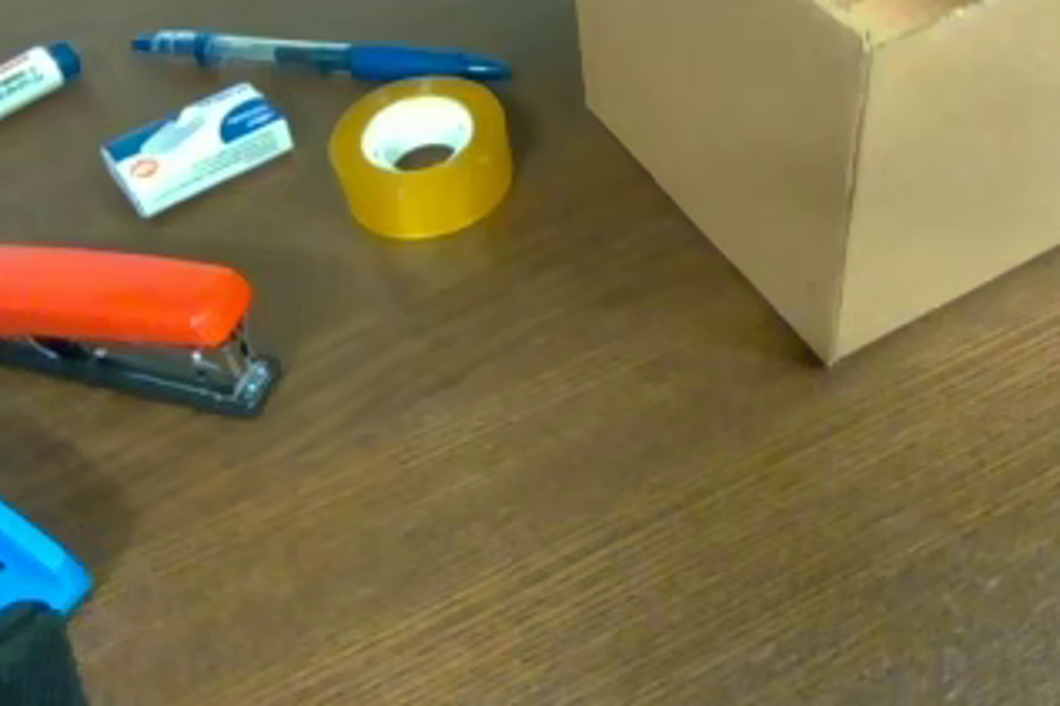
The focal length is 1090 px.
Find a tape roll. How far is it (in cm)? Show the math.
Position in the image: (422, 155)
Endpoints: (336, 170), (505, 146)
Size in pixels = √((505 - 336)² + (170 - 146)²) = 171 px
True size ≈ 5.0 cm
Depth = focal length · true size / size in pixels = 1090 · 5.0 / 171 = 31.9 cm
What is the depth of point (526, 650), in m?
0.24
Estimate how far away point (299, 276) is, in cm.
31.8
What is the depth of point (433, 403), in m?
0.28
